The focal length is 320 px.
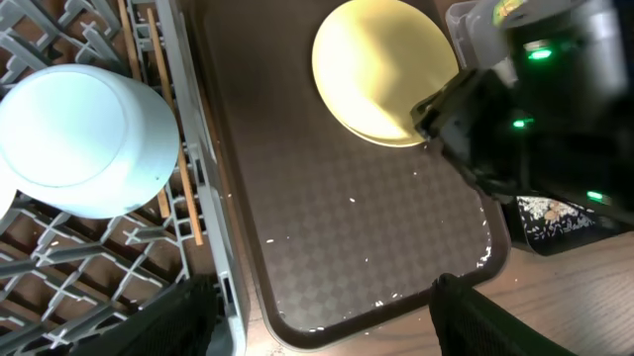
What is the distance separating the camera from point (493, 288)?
15.25 inches

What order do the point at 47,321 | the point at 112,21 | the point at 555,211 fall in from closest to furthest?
the point at 47,321, the point at 112,21, the point at 555,211

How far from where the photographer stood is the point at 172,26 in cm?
24.2

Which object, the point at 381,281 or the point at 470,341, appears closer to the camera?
the point at 470,341

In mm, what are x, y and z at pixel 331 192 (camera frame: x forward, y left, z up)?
(354, -13, -15)

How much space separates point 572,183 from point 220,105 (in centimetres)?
30.1

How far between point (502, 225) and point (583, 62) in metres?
0.287

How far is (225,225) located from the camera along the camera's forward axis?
27.2cm

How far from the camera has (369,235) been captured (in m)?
0.356

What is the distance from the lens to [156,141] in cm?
23.6

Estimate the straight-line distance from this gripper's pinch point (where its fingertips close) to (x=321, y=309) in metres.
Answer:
0.259

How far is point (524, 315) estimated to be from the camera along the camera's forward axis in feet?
1.290

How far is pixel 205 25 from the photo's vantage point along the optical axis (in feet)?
1.138

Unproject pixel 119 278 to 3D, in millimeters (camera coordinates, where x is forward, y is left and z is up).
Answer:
(289, 182, -91)

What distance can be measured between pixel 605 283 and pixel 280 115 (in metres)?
0.483

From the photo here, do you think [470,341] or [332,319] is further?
[332,319]

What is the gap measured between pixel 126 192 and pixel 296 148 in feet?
0.563

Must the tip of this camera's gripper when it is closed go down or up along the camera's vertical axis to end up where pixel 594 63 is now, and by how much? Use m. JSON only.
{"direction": "up", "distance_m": 0.083}

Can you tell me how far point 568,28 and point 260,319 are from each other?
12.56 inches

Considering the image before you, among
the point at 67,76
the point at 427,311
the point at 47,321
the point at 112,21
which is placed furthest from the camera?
the point at 427,311

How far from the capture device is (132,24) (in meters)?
0.315

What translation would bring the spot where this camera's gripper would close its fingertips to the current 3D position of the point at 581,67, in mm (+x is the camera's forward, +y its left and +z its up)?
(45, -117, 83)

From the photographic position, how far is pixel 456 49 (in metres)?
0.420

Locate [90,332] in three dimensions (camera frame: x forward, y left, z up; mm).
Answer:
(270, 194, -131)

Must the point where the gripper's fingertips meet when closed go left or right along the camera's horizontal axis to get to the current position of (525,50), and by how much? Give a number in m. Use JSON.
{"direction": "right", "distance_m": 0.098}

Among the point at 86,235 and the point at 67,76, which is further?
the point at 86,235

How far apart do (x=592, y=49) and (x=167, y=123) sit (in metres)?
0.265
